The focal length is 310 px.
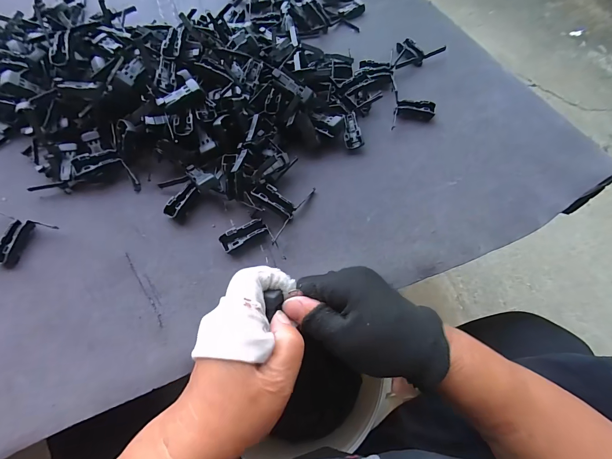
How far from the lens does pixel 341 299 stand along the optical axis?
223mm

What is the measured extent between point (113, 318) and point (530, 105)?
0.535 metres

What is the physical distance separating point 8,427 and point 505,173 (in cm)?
52.5

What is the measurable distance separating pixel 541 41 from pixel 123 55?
1.572 metres

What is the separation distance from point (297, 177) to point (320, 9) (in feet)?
1.002

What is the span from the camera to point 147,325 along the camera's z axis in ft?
0.927

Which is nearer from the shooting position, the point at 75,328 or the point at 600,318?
the point at 75,328

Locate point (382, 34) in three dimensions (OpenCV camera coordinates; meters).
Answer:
(0.117, -0.297, 0.472)

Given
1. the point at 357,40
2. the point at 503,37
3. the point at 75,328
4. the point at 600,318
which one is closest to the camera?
the point at 75,328

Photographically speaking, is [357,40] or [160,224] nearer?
[160,224]

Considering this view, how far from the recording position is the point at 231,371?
0.597 feet

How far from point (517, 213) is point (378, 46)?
0.300m

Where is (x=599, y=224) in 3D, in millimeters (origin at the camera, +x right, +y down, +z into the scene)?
(869, -15, 921)

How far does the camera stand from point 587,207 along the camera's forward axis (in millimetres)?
935

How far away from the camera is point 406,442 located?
13.68 inches

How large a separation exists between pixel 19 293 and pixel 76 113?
20.2 centimetres

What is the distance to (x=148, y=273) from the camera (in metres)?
0.308

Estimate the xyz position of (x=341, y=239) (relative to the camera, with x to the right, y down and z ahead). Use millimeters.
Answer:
(37, 10, 319)

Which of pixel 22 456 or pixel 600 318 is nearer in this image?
pixel 22 456

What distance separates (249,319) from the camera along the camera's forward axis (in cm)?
19.9

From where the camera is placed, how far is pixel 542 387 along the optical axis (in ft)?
0.763

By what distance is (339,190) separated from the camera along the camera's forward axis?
0.346 metres

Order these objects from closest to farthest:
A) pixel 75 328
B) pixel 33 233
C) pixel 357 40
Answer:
pixel 75 328 → pixel 33 233 → pixel 357 40
